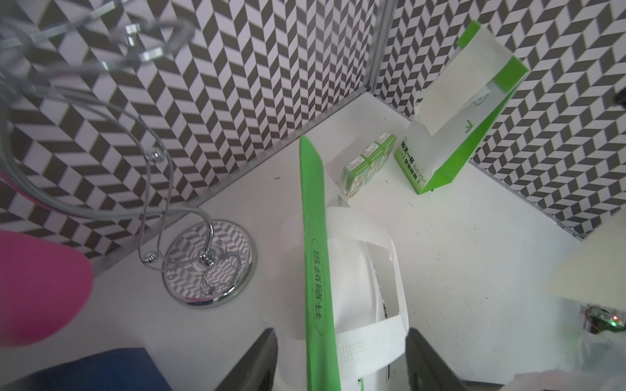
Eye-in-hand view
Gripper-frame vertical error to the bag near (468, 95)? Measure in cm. Go 8.4 cm up.
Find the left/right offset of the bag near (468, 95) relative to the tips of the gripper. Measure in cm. That's 20.7 cm to the right.
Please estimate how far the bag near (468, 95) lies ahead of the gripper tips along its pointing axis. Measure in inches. About 12.1 in.
